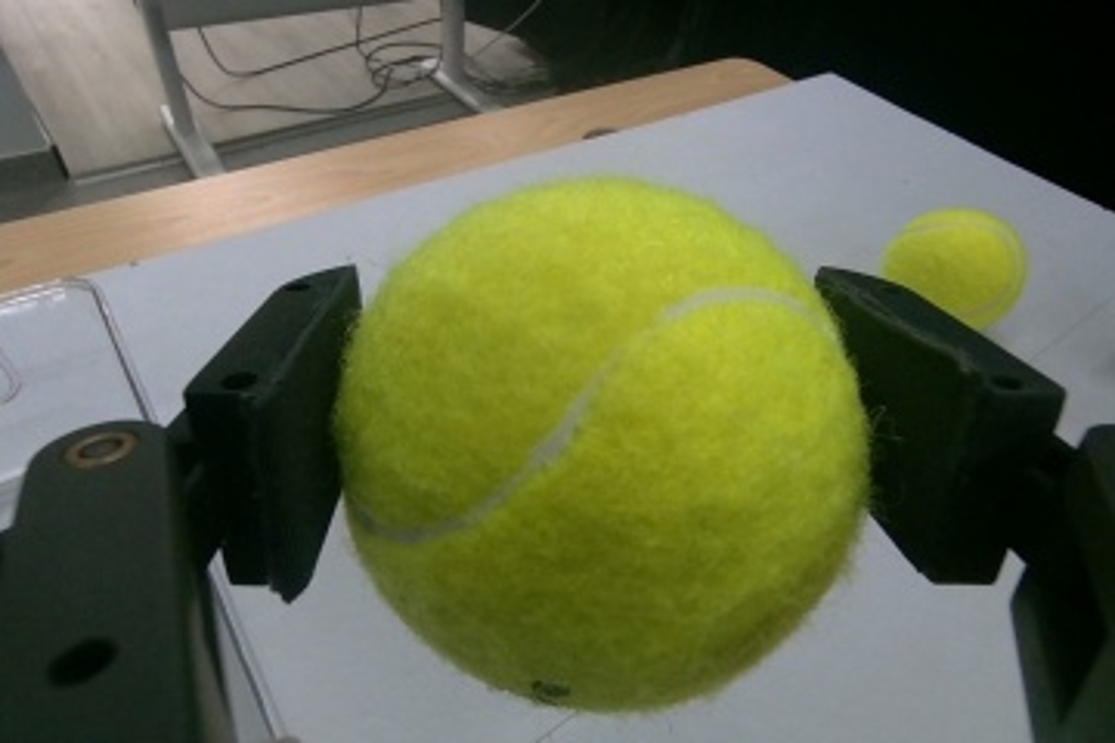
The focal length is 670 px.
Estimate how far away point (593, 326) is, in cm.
7.2
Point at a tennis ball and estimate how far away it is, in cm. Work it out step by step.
Location: (955, 255)
Opposite edges: (905, 227), (1021, 292)
Size in pixels = √((1021 - 905)² + (292 - 227)²) = 133 px
Physical size ≈ 6.3 cm
Distance = focal length × physical size / size in pixels = 670 × 6.3 / 133 = 31.7 cm
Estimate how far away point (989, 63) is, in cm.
103.6
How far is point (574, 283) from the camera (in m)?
0.07
